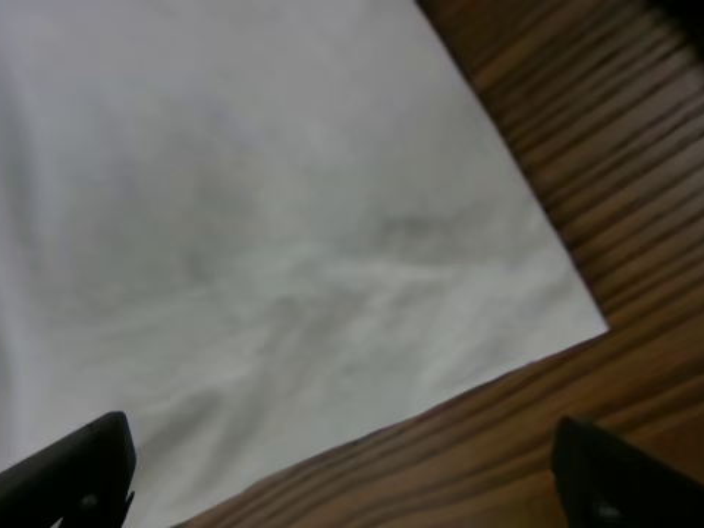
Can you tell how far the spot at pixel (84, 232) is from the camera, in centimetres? roughly 14.6 centimetres
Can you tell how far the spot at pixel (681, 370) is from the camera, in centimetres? roughly 16.2 centimetres
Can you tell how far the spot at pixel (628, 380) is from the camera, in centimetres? roughly 16.4 centimetres
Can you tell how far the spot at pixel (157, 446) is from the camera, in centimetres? roughly 18.6 centimetres
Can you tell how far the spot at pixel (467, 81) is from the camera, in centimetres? roughly 12.3 centimetres
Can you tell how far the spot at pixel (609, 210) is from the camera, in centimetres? roughly 13.7 centimetres
